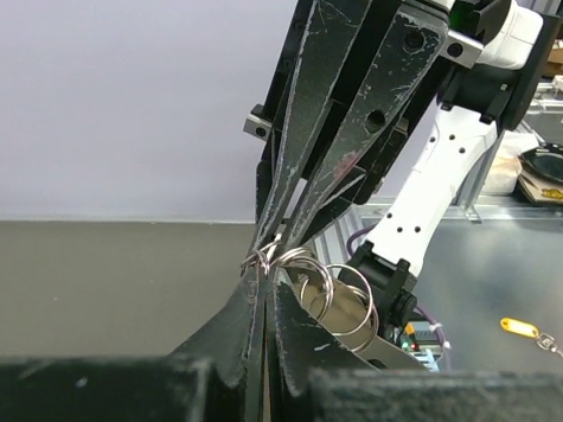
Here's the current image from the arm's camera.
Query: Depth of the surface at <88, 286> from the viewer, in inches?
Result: It's 26.1 inches away.
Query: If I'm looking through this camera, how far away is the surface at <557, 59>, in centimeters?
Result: The depth is 128.2 centimeters.
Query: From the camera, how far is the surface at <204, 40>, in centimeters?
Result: Roughly 67.2 centimeters.
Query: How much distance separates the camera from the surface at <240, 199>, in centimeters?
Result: Roughly 84.5 centimeters from the viewpoint.
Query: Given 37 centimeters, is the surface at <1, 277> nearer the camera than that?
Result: No
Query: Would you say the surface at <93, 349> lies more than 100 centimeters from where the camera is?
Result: No
